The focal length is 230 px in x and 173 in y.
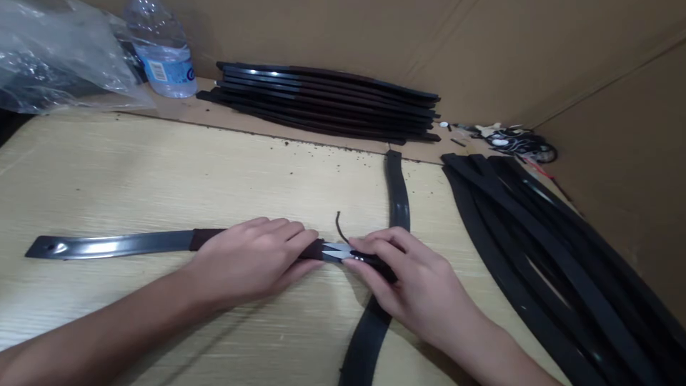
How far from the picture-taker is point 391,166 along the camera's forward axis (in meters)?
0.388

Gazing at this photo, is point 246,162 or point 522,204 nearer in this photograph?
point 246,162

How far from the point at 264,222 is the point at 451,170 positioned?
1.147 feet

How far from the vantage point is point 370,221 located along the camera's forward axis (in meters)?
0.323

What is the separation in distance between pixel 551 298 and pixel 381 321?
0.721 feet

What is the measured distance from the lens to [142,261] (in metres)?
0.212

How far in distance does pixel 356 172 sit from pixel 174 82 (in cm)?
35.4

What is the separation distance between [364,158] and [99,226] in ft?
1.218

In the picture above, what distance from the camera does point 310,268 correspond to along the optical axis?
0.795 feet

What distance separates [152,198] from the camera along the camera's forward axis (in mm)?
248

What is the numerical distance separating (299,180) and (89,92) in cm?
35.4

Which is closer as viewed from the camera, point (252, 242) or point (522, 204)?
point (252, 242)

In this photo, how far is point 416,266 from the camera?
0.201 metres

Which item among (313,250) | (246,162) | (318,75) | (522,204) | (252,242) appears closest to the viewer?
(252,242)

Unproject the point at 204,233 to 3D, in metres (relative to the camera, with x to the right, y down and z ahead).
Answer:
(-0.147, 0.056, 0.229)

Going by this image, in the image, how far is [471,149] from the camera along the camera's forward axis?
0.505 m

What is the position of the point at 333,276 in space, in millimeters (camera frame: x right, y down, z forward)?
(-13, 121, 268)

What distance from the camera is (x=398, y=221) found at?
334 millimetres

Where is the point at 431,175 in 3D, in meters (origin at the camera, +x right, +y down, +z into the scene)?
(0.155, -0.044, 0.423)

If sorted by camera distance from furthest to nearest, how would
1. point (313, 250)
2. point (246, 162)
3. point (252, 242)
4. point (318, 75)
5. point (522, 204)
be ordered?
point (522, 204) > point (318, 75) > point (246, 162) > point (313, 250) > point (252, 242)

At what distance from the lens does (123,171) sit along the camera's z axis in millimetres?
254

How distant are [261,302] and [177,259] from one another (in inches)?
4.03

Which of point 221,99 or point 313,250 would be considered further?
point 221,99
